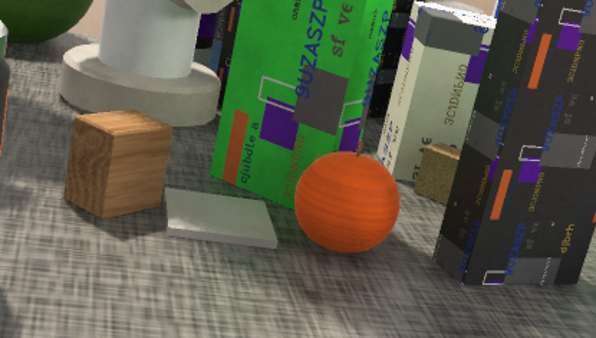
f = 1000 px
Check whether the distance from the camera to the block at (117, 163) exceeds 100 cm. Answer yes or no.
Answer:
no
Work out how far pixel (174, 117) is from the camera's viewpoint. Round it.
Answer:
78 cm
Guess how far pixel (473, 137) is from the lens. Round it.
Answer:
61 cm
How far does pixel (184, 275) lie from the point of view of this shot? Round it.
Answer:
55 cm
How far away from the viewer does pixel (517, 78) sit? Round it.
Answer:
57 cm
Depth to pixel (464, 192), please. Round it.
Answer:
61 cm
